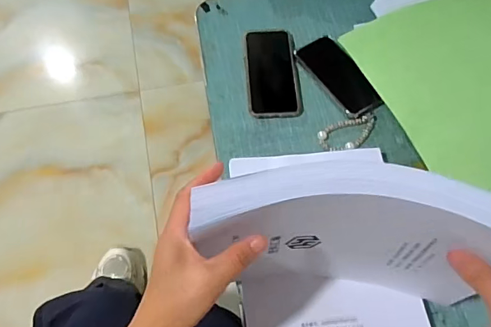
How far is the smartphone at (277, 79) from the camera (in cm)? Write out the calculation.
Edge pixels: (269, 30), (276, 117)
Physical size across the view: about 14.0 cm
Apparent size = sqrt((276 - 269)^2 + (117 - 30)^2) = 87 px
Focal length: about 430 px
Distance from the camera = focal length * physical size / apparent size = 430 * 14.0 / 87 = 69.2 cm
